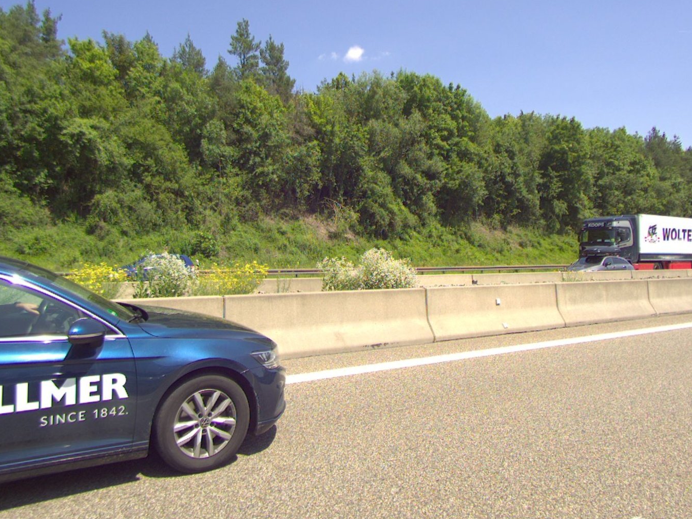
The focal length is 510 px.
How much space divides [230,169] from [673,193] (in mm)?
64859

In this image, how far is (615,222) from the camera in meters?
34.1

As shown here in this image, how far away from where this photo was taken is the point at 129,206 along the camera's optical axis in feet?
105

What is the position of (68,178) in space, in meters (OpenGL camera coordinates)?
(-18.32, 5.14, -31.81)

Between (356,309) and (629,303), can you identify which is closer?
(356,309)

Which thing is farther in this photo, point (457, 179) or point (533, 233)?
point (533, 233)

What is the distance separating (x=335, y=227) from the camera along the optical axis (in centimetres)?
4128

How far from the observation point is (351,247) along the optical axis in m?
39.1

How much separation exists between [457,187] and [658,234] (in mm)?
17449

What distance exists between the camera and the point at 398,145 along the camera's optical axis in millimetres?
47374

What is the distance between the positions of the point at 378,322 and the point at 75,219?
1125 inches

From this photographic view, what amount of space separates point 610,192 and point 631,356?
69.7 metres

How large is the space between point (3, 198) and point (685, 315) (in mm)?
31652

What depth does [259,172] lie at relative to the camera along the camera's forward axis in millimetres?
38110

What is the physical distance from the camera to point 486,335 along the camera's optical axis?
8.71m

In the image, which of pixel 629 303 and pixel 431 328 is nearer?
pixel 431 328

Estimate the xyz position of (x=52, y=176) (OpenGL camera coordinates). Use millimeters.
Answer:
(-18529, 5002, -30384)

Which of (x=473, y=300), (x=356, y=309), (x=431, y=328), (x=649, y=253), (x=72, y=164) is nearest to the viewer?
(x=356, y=309)

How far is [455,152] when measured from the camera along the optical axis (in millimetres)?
53466

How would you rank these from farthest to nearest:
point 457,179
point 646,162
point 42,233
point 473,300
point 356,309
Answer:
point 646,162
point 457,179
point 42,233
point 473,300
point 356,309

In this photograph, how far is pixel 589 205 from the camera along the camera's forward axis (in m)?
62.7

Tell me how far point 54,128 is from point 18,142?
12.9 feet

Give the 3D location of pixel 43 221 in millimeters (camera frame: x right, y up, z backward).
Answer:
(-18252, 2203, -29067)
